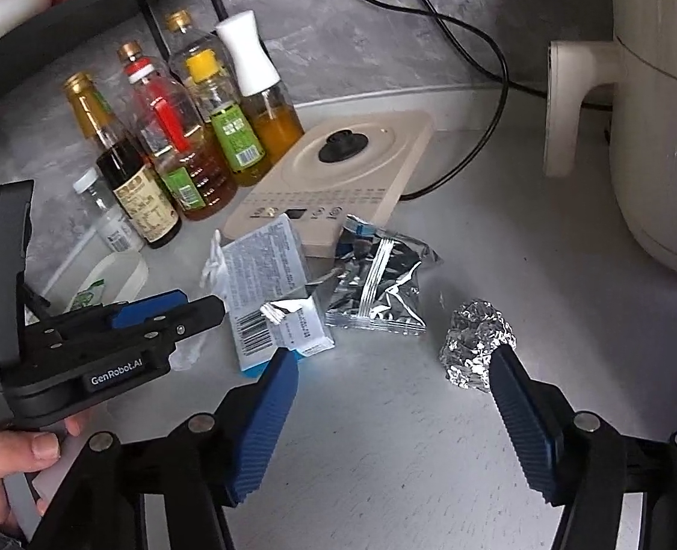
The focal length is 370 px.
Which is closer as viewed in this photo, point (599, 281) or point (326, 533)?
point (326, 533)

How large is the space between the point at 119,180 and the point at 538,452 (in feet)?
1.534

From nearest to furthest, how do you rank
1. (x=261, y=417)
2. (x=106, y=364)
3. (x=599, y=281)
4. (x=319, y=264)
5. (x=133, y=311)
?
1. (x=261, y=417)
2. (x=106, y=364)
3. (x=599, y=281)
4. (x=133, y=311)
5. (x=319, y=264)

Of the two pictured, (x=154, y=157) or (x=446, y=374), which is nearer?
(x=446, y=374)

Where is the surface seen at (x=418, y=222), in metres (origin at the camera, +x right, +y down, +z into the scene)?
(0.067, -0.044, 0.302)

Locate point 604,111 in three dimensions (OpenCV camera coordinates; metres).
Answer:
(0.269, -0.169, 0.279)

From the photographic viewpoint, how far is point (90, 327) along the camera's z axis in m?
0.198

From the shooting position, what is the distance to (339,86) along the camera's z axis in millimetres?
431

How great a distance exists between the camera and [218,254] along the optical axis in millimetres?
277

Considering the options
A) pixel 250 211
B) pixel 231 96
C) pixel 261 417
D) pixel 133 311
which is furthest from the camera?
pixel 231 96

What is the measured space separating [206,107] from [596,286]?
44.4cm

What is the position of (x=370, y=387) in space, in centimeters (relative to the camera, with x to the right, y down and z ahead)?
(1.9, 6.9, 21.8)

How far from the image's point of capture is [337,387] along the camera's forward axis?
0.227m

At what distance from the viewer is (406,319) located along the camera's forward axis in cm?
23.4

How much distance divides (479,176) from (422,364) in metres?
0.195

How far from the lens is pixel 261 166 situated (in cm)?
45.8

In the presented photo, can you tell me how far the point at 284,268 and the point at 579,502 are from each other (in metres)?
0.234

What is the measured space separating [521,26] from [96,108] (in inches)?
18.76

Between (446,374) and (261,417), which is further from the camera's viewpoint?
(446,374)

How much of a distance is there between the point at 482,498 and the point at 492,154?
310 millimetres

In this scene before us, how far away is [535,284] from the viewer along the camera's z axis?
219 millimetres

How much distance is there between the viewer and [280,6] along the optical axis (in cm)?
36.8

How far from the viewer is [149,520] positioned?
0.197 metres
